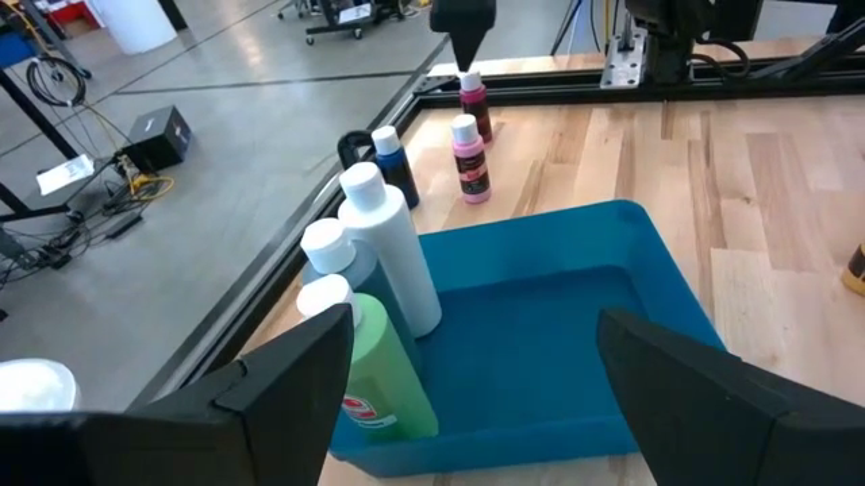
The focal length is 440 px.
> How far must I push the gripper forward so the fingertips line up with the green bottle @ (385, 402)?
10.9 cm along the approach axis.
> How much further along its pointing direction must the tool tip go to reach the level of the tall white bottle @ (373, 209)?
Roughly 19.6 cm ahead of the tips.
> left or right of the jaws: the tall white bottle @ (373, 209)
Left, I think.
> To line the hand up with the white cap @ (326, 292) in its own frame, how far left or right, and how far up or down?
The sideways and vertical offset from the gripper's axis to the white cap @ (326, 292) is 6.5 cm to the left and 4.0 cm down.
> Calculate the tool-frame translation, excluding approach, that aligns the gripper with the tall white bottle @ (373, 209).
Move 5.4 cm to the left and 2.4 cm down.
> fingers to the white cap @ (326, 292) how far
roughly 12.6 cm
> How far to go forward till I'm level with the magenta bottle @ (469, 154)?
I'd say 38.1 cm.
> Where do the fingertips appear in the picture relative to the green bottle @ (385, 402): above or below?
In the picture, the fingertips are above the green bottle @ (385, 402).
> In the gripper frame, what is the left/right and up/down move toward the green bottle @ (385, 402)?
The alignment correction needed for the green bottle @ (385, 402) in the gripper frame is 3.9 cm to the left and 11.5 cm down.
